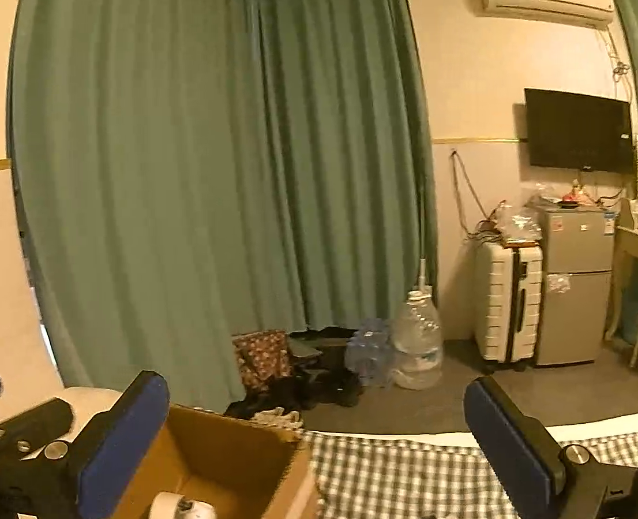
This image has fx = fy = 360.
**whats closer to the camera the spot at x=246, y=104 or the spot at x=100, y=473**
spot at x=100, y=473

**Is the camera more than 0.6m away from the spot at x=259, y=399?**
Yes

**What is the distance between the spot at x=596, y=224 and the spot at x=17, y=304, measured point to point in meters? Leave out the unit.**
2.10

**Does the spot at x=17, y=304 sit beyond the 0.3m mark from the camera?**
Yes

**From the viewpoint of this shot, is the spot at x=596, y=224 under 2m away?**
Yes

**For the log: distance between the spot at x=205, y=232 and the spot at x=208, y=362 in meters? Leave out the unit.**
0.52

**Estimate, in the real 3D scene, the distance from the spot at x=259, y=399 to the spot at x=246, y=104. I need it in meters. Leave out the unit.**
1.50

